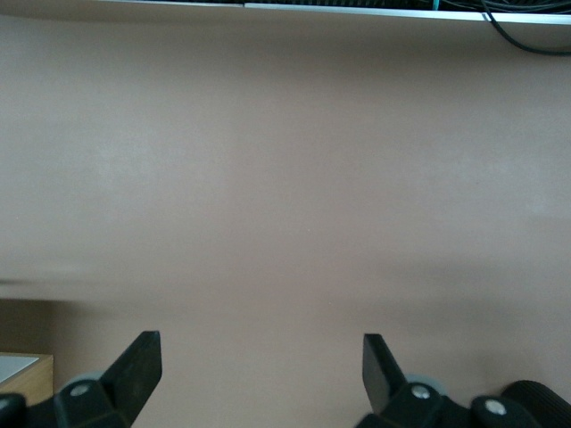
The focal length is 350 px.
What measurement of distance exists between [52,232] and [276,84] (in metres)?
0.416

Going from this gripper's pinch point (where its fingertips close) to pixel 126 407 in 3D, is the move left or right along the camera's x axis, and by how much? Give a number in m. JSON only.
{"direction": "left", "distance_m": 0.045}

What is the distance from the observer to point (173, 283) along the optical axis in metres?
0.535

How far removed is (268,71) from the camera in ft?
1.692

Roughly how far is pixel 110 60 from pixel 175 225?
0.880ft

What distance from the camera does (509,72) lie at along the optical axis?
20.12 inches

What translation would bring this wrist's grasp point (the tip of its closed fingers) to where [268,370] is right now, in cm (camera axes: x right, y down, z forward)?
(-2.0, 18.5, 37.8)

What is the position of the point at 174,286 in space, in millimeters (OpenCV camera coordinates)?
(-176, 111, 536)

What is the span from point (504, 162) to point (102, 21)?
25.33 inches

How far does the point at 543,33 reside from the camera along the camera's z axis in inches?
19.98

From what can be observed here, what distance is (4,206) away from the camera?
1.751 ft

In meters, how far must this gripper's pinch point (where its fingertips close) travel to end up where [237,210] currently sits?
0.376

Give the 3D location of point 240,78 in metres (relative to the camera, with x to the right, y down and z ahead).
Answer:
(-0.071, -0.206, 0.517)

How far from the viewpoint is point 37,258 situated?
53.7 centimetres

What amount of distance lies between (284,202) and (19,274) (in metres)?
0.433

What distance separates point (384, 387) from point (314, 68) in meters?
0.487

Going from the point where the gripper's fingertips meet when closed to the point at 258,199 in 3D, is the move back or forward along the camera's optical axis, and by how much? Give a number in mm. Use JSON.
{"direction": "forward", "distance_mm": 363}

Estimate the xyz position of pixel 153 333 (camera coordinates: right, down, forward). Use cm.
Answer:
(-5.7, 5.0, 14.6)

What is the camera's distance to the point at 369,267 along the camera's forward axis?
53.0 centimetres

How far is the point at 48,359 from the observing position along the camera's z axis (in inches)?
21.15

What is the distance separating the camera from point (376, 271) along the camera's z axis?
53.0 centimetres

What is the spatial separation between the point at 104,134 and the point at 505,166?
611 millimetres
